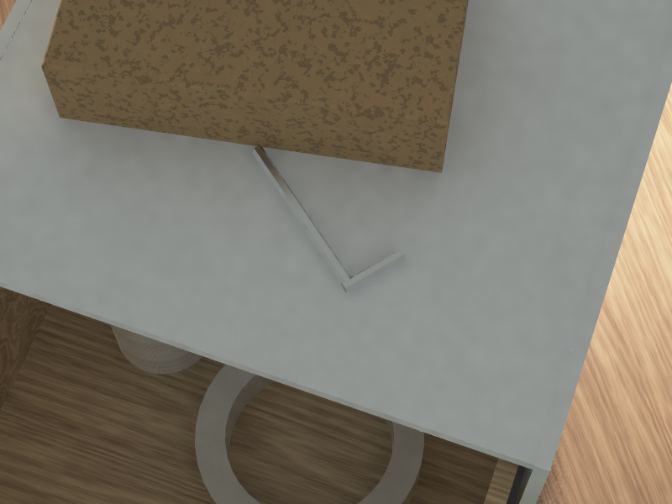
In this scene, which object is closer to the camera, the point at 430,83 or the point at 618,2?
the point at 430,83

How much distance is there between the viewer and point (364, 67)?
1.815ft

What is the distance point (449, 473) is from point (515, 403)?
15.1cm

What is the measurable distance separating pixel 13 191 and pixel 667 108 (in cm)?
83.3

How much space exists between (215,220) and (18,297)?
14.4cm

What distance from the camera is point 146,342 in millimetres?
665

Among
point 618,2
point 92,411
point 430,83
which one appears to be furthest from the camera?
point 92,411

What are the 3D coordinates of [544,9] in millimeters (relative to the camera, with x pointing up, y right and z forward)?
(100, 86, 611)

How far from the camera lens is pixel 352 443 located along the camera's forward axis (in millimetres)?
690

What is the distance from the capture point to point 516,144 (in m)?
0.585

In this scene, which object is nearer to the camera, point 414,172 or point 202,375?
point 414,172

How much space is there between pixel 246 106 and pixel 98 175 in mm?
69

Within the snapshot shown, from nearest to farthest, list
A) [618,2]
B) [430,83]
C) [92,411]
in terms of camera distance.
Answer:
[430,83]
[618,2]
[92,411]

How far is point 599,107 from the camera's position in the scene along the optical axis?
0.592 metres

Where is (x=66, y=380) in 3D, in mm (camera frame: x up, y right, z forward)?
(-61, -128, 704)

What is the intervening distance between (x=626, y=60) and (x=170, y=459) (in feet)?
0.902

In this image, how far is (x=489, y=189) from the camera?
22.73 inches

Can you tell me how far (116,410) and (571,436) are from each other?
1.841 feet

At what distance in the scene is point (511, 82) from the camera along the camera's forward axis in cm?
59.7

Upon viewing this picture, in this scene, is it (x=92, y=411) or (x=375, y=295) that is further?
(x=92, y=411)

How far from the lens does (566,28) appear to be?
60.7cm

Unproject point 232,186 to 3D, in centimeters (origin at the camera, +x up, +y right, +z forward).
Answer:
(2.6, -4.0, 57.9)

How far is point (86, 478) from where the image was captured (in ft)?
2.245
